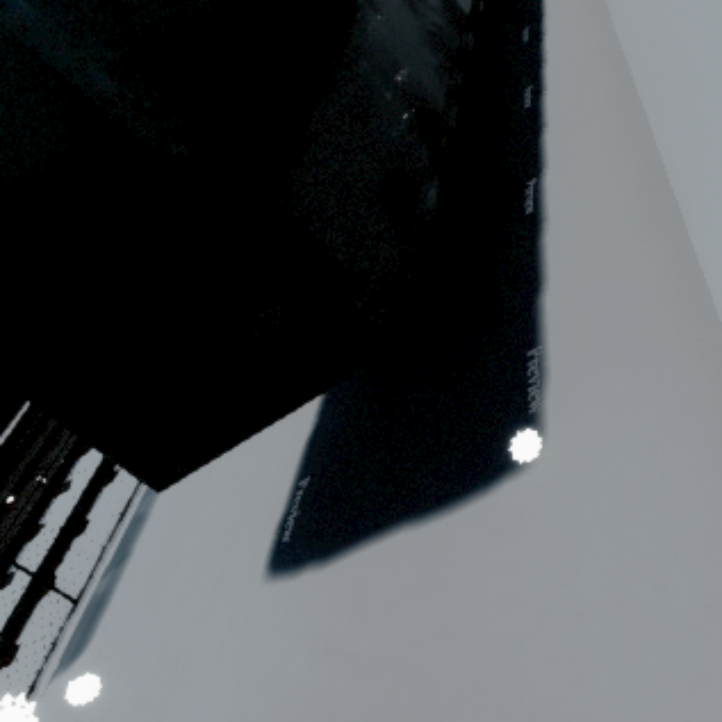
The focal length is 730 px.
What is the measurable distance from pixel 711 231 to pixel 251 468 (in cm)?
534

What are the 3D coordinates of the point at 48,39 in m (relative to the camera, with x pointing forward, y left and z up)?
(3.27, 1.49, 1.54)

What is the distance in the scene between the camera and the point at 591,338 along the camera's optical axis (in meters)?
4.90

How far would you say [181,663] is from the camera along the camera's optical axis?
642 centimetres

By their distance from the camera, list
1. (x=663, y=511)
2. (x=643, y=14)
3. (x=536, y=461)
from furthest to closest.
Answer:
(x=643, y=14) → (x=536, y=461) → (x=663, y=511)

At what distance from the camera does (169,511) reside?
8618mm

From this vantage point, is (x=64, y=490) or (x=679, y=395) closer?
(x=679, y=395)

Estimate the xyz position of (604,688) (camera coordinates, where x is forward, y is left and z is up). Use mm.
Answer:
(3390, -1047, -1361)

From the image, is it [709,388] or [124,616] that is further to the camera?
[124,616]

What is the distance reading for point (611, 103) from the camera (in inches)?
270

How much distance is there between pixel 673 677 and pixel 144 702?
458cm

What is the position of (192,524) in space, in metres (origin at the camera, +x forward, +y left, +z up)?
(8.14, 1.78, -1.66)

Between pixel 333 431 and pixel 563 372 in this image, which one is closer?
pixel 563 372

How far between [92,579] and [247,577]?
2.61 meters

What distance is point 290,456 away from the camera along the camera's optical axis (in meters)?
7.34

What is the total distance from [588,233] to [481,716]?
3518 mm

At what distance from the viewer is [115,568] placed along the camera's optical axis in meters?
8.33

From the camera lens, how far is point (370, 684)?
454 centimetres

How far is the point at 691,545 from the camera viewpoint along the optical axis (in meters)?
3.45

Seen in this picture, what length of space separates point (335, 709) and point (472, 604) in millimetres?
1065

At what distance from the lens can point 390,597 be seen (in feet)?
16.0

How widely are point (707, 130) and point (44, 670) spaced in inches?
292

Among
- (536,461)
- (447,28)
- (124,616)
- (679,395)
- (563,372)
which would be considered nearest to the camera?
(679,395)
